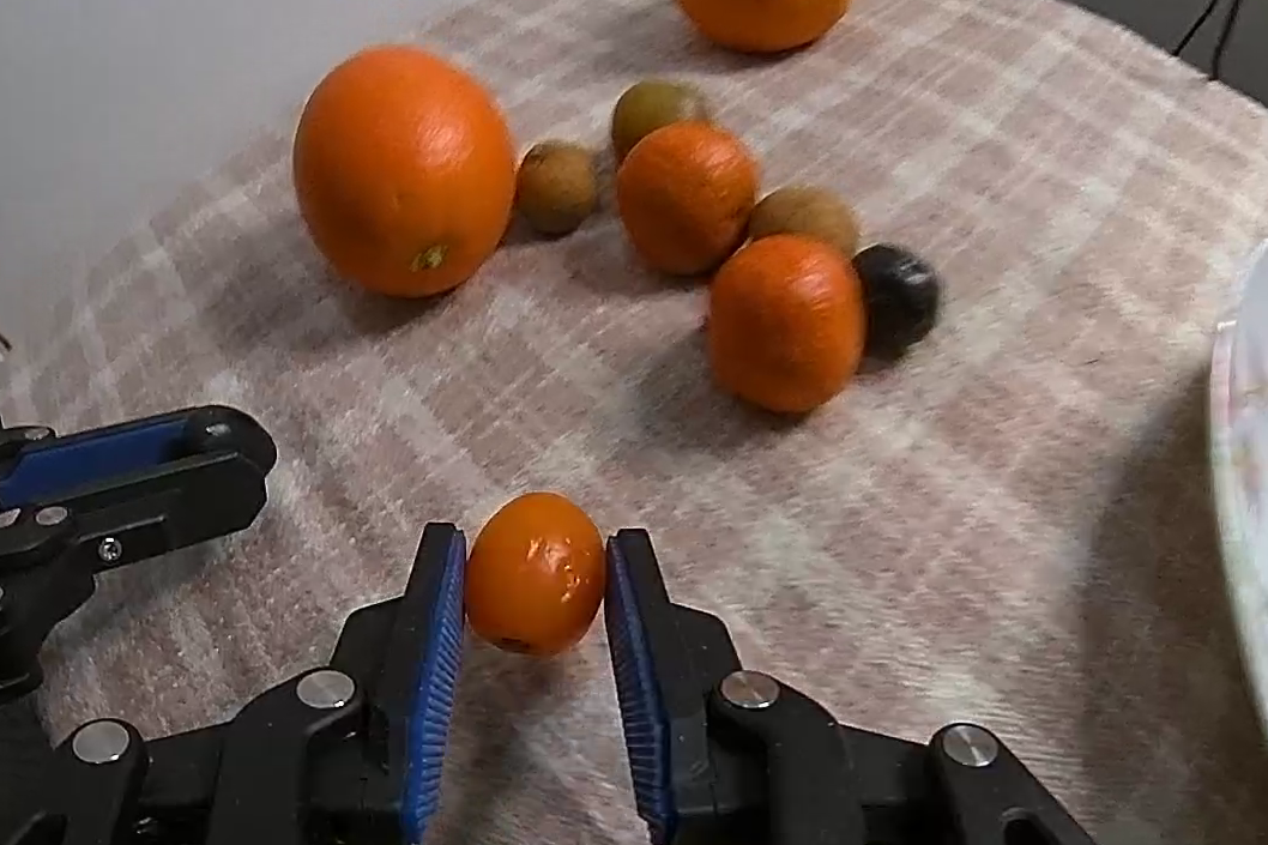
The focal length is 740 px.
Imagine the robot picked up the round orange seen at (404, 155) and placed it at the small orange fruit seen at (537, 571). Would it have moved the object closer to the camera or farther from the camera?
Closer.
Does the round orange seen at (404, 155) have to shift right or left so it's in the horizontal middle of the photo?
Right.
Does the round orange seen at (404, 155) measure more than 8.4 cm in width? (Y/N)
N.
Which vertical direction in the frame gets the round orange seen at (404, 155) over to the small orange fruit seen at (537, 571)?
Down.
